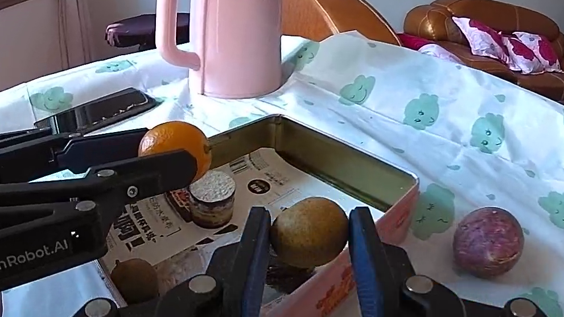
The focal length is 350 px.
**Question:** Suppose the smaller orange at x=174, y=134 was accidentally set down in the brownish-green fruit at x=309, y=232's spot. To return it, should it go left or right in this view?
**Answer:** left

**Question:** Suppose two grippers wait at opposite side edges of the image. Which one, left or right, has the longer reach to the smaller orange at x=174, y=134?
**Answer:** right

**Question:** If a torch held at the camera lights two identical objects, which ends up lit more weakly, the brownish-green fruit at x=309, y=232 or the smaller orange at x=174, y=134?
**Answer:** the smaller orange

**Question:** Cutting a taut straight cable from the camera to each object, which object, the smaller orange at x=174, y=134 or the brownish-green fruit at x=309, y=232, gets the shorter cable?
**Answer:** the brownish-green fruit

